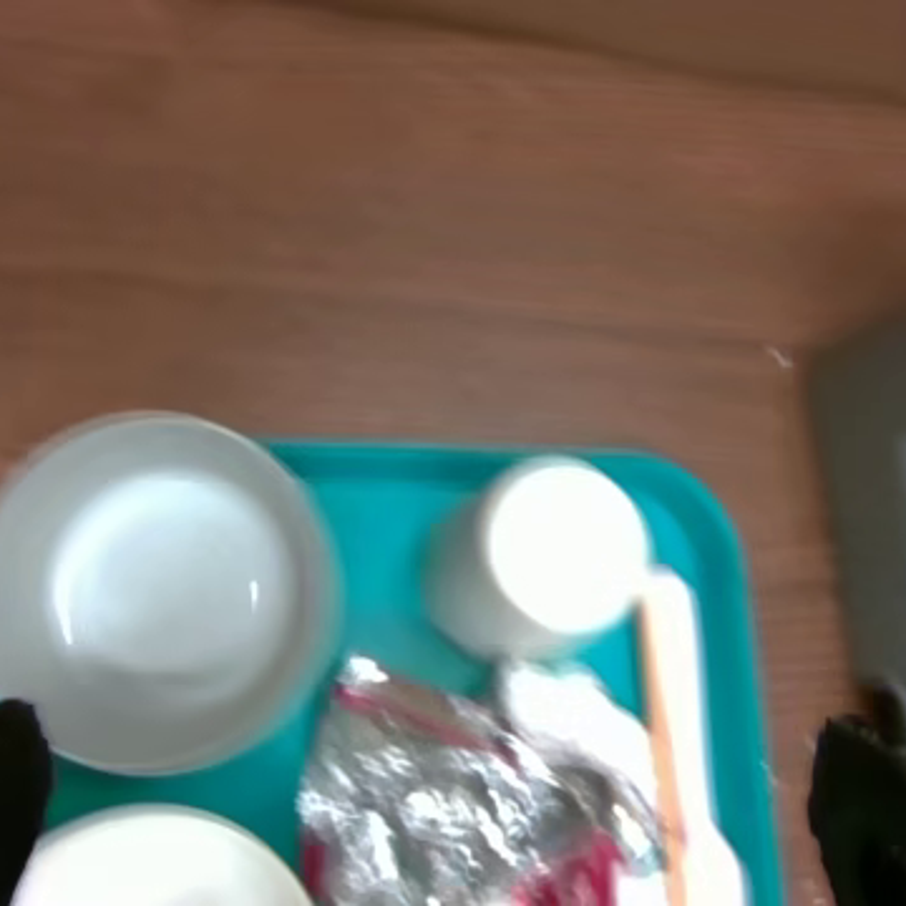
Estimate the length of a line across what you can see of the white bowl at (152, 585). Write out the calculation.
Real size ~ 13.0 cm
Edges: (22, 466), (282, 726)
Size in the image = sqrt((282 - 22)**2 + (726 - 466)**2) = 368 px
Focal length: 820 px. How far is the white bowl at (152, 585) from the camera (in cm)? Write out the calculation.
Depth = focal length * real size / size in the image = 820 * 13.0 / 368 = 29.0 cm
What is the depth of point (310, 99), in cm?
40.7
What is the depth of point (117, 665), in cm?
31.2
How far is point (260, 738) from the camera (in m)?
0.297
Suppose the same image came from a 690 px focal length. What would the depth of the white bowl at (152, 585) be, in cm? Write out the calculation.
Depth = focal length * real size / size in the image = 690 * 13.0 / 368 = 24.4 cm
